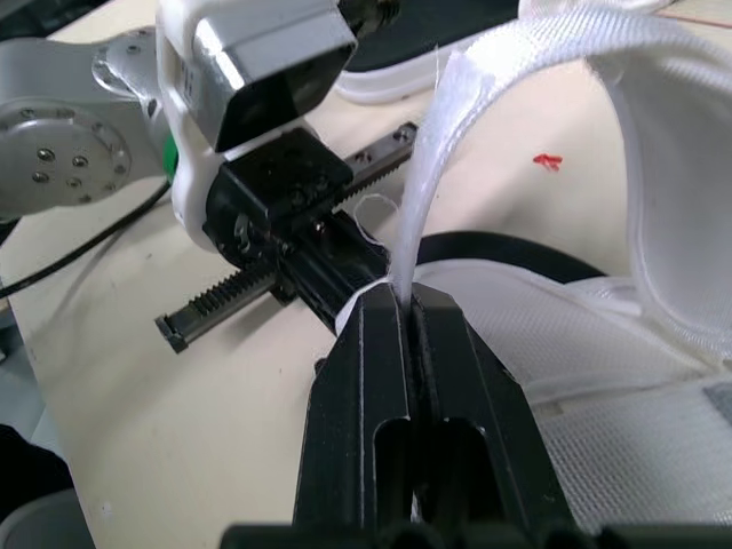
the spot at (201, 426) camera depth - 200 mm.
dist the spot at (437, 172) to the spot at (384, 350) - 39 mm.
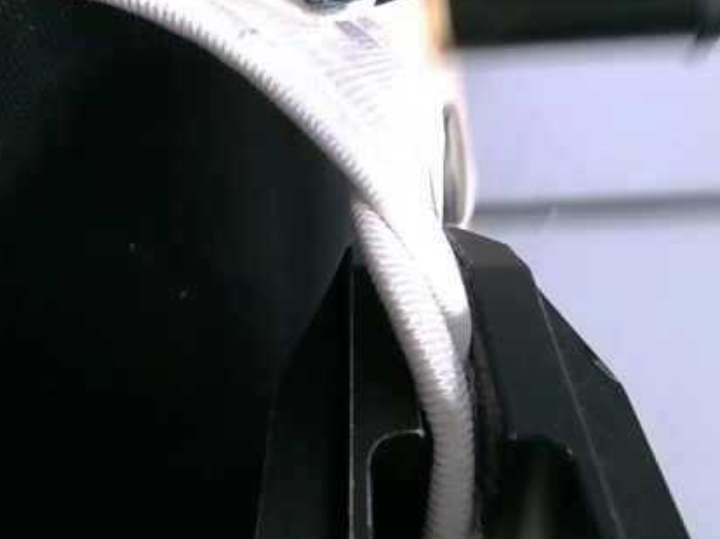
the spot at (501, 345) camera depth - 65 mm.
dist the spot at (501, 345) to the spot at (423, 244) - 12 mm.
